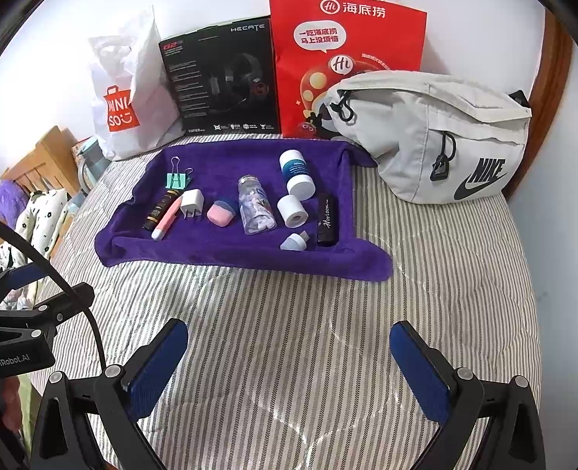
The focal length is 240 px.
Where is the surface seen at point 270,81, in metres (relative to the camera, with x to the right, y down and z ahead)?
(-0.031, -0.264, 0.343)

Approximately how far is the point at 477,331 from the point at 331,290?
0.197 m

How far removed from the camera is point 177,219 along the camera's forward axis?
0.321 m

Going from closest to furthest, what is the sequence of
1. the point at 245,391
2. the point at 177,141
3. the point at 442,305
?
the point at 245,391, the point at 442,305, the point at 177,141

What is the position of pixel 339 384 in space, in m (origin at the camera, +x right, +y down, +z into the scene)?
(0.049, 0.144, 0.193)

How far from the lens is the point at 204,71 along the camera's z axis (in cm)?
33.3

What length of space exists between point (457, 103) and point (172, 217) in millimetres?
419

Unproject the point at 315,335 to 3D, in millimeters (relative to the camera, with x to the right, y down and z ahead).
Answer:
(27, 102, 226)

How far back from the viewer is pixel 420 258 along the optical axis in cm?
26.7

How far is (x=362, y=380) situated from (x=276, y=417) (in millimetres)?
93

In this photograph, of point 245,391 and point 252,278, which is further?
point 252,278

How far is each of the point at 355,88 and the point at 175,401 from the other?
423mm

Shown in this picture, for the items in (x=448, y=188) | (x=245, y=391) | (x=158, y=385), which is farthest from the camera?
(x=448, y=188)

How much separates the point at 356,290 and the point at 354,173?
0.197 meters

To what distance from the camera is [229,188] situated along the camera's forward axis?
1.140ft

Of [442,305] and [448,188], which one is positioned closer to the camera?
[442,305]

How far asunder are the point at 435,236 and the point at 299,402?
0.887ft

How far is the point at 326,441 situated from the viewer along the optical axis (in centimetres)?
15.9

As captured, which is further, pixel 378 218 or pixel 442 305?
pixel 378 218

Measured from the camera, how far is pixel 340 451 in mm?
151

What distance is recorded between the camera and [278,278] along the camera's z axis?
26.5cm

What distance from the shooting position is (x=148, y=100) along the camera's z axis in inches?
13.47

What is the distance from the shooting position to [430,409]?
54 millimetres
